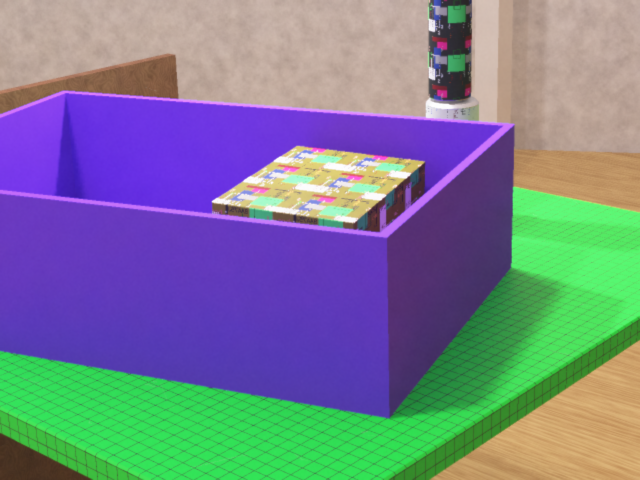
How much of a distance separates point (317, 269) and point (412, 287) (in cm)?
9.6

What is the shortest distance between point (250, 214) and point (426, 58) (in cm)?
360.3

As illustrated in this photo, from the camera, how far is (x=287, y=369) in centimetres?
114.7

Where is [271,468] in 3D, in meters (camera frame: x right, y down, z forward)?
(-0.040, 0.189, 1.044)

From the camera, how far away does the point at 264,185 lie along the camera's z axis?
136.0 cm

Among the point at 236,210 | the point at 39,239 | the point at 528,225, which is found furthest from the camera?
the point at 528,225

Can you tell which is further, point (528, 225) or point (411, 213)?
point (528, 225)

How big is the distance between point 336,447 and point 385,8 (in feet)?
12.655

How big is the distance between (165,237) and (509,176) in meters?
0.441

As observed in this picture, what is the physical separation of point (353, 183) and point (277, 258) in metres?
0.271

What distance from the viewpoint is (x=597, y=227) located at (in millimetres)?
1586

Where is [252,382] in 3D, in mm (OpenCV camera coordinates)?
(-62, 132, 1168)

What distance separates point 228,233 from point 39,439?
0.823 ft

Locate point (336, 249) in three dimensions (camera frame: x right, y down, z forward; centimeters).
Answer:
(1.4, 0.8, 108.7)

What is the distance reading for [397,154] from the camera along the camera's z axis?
4.809 feet

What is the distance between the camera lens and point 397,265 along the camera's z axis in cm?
109.6

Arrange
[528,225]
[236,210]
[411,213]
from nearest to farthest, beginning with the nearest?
[411,213] → [236,210] → [528,225]

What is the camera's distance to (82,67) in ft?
16.863

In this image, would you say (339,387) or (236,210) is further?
(236,210)

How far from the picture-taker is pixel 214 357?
3.860 feet

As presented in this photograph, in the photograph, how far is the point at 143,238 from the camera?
3.824 feet

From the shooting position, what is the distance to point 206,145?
1567mm

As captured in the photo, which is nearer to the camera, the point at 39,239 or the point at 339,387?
the point at 339,387
